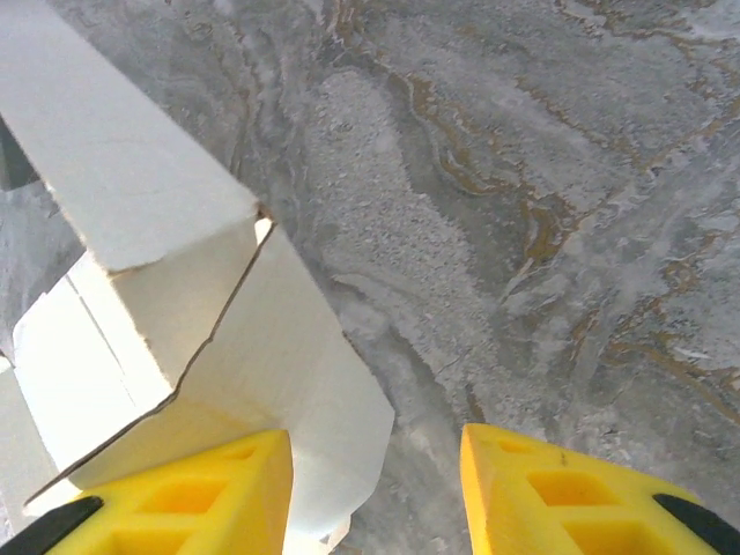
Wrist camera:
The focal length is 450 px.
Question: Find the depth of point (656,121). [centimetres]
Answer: 18.3 cm

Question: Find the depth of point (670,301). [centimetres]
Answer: 16.1 cm

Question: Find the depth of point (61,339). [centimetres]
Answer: 26.5 cm

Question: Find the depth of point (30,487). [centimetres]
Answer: 23.6 cm

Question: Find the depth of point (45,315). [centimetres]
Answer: 27.9 cm

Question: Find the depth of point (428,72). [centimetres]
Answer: 23.6 cm

